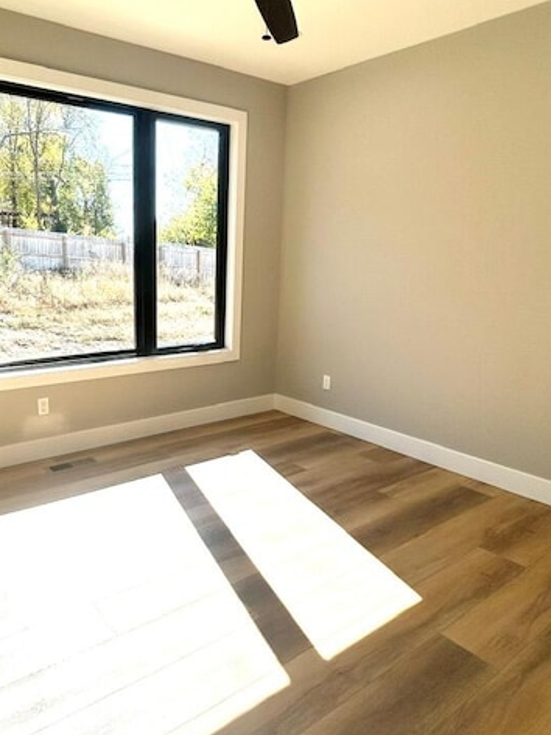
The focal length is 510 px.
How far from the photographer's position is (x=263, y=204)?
405cm

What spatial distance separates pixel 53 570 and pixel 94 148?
2.53 meters

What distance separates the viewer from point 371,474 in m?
3.26

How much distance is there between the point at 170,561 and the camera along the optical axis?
2202mm

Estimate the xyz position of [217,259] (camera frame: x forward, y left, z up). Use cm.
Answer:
(399, 49, 85)

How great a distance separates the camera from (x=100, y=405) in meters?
3.39

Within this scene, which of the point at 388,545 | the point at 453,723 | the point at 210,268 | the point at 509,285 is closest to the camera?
the point at 453,723

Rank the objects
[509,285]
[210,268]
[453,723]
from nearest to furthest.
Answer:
[453,723] → [509,285] → [210,268]

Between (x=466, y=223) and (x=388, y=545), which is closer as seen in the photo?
(x=388, y=545)

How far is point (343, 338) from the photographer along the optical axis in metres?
3.93

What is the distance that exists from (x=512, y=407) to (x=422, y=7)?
2.20 m

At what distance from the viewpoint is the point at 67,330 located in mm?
3264

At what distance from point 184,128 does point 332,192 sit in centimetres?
117

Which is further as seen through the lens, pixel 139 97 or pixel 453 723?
pixel 139 97

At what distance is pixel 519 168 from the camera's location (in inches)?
115

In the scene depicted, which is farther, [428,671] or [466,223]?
[466,223]

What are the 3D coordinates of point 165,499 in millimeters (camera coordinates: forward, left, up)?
(2736, 614, -706)

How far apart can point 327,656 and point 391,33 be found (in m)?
3.24

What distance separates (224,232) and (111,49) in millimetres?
1444

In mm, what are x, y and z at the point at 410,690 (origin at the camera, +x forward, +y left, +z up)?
(1684, -397, -996)

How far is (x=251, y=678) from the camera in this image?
1.65 m

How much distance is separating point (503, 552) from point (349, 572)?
0.76 metres

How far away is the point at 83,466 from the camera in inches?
121
